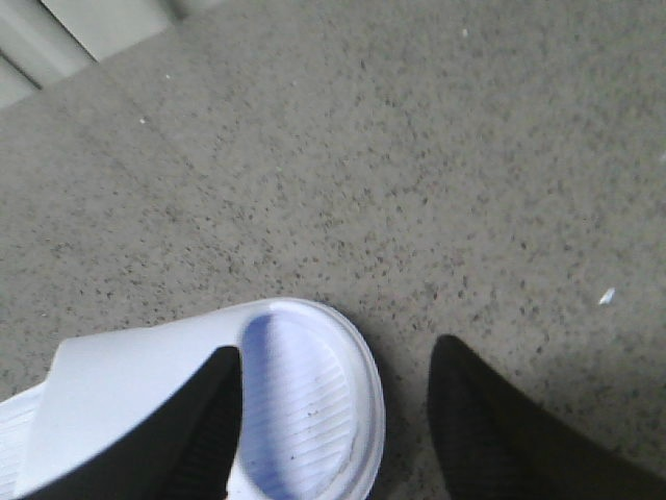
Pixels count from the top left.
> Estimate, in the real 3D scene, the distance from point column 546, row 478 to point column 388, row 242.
0.182 meters
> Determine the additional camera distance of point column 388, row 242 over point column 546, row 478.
0.180 meters
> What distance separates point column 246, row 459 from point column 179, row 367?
0.045 meters
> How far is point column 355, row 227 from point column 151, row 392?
0.120 meters
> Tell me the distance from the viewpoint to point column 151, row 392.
0.190 meters
